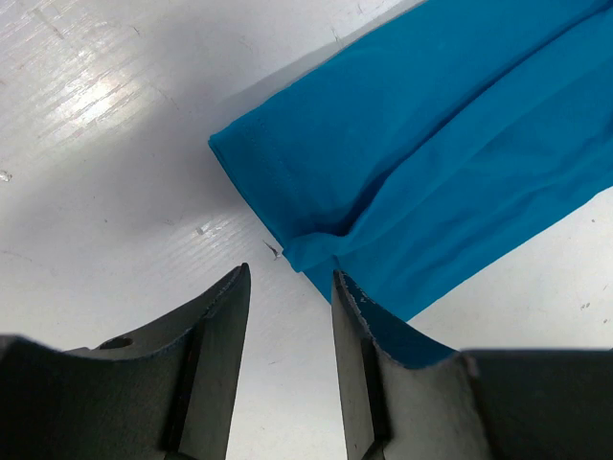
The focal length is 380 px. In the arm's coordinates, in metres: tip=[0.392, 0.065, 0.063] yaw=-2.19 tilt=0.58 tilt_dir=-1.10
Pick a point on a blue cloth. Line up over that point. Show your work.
Blue cloth: pixel (452, 133)
Where the gripper would land: (267, 233)
Error right in the image ~ 0.096 m
Error up in the image ~ 0.049 m
Image right, in the arm's axes = (cos(yaw), sin(yaw)) = (cos(-2.19), sin(-2.19)) = (-0.580, -0.814)
Image up, in the arm's axes = (-sin(yaw), cos(yaw)) = (0.814, -0.580)
Move = error right * image right + error up * image up = 0.096 * (-0.580, -0.814) + 0.049 * (0.814, -0.580) = (-0.016, -0.107) m
Target = tip + move = (0.392, 0.065) + (-0.016, -0.107) = (0.376, -0.042) m
Distance to move = sqrt((-0.016)**2 + (-0.107)**2) = 0.108 m
Lined up already (within 0.02 m)? 0.108 >= 0.02, so no
